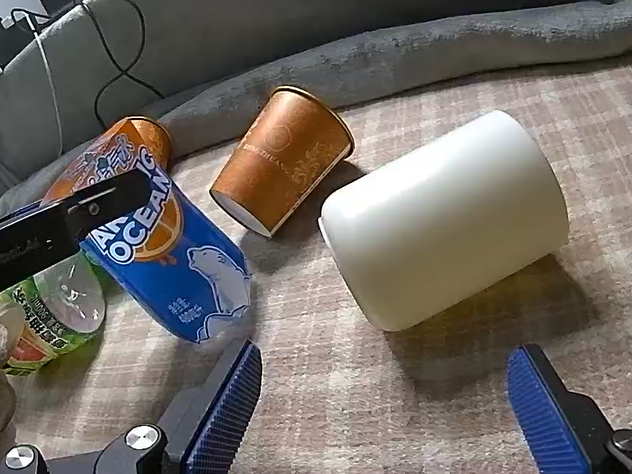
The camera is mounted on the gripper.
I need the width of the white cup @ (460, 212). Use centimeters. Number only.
6.6
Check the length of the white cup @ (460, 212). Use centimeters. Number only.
9.5
